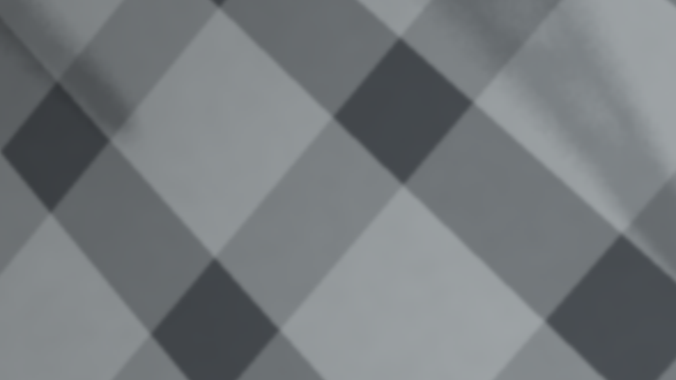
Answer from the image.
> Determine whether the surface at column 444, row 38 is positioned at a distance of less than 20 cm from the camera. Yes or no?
yes
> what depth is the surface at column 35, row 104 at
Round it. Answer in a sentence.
Looking through the camera, the surface at column 35, row 104 is about 21 cm away.
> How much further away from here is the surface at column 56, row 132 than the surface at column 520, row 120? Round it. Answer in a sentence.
Depth-wise, the surface at column 56, row 132 exceeds the surface at column 520, row 120 by 5 cm.
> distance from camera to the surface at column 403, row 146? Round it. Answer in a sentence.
From the lens, the surface at column 403, row 146 is about 17 cm away.
